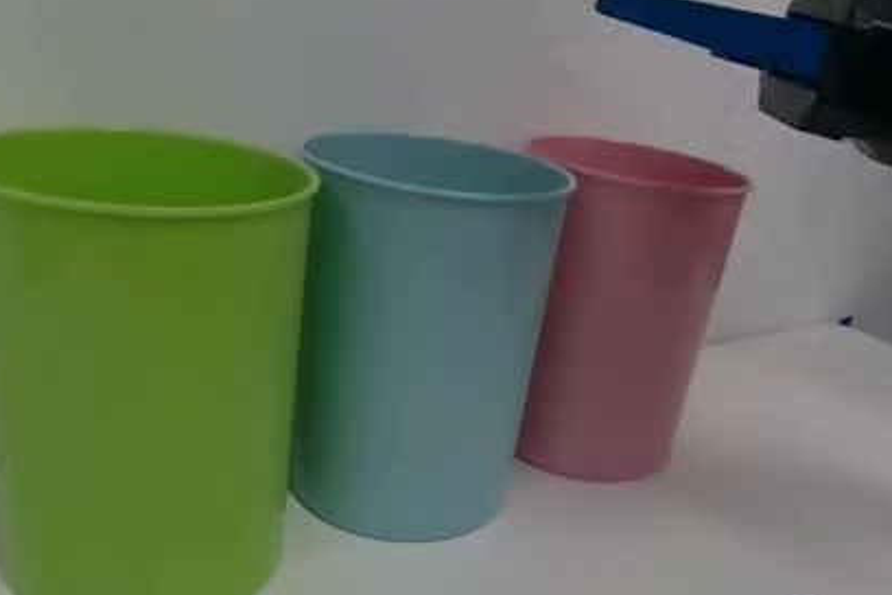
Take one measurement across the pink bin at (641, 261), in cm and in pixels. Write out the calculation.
Actual size ≈ 25.1 cm
Edge pixels: (625, 479), (640, 145)
Apparent size = √((640 − 625)² + (479 − 145)²) = 334 px
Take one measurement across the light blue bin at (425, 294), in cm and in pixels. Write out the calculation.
Actual size ≈ 26.1 cm
Edge pixels: (402, 538), (442, 140)
Apparent size = √((442 − 402)² + (538 − 140)²) = 400 px
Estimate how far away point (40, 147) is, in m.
0.43
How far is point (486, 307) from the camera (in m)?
0.46
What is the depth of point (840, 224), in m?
0.99
